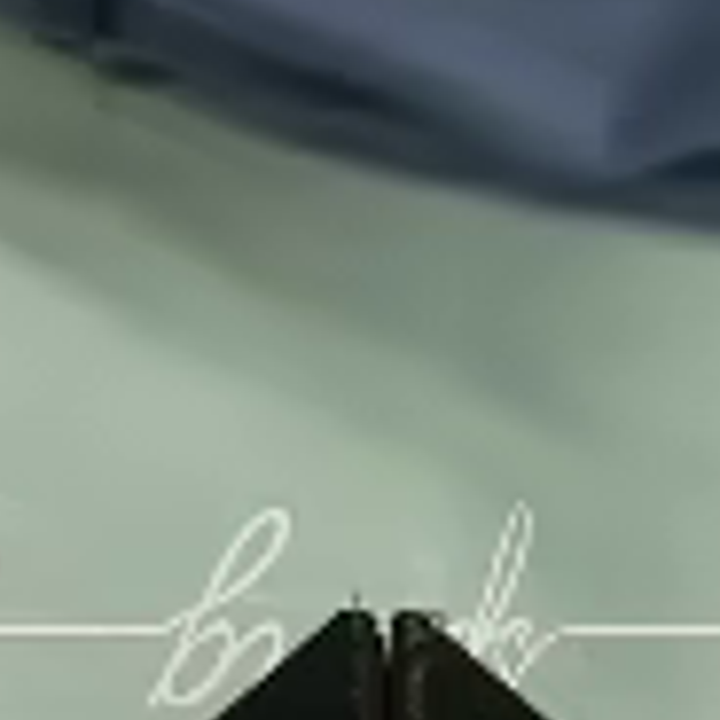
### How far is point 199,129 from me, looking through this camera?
about 35.3 centimeters

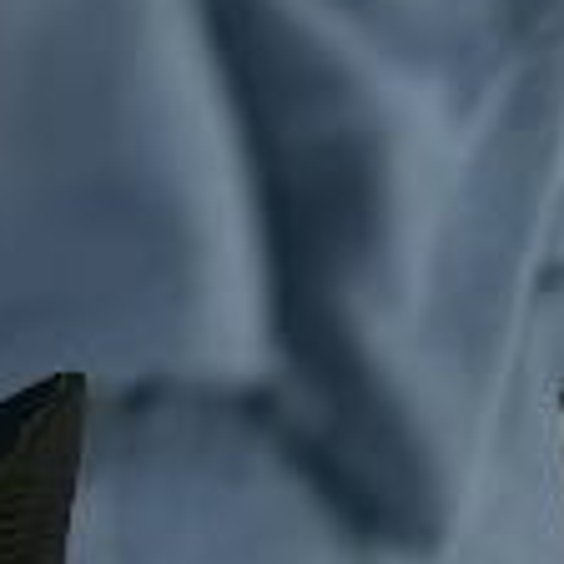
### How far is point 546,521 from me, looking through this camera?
about 41.8 centimeters

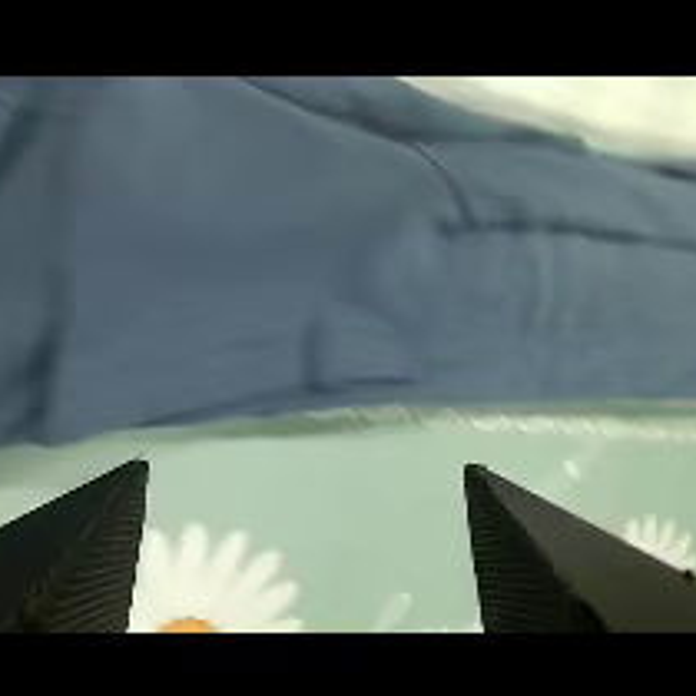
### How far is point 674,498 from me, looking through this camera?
about 52.7 centimeters

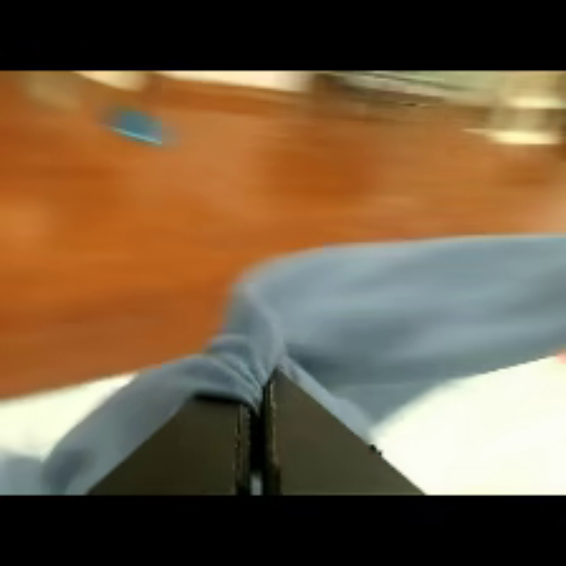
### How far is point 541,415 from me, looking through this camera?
about 107.8 centimeters

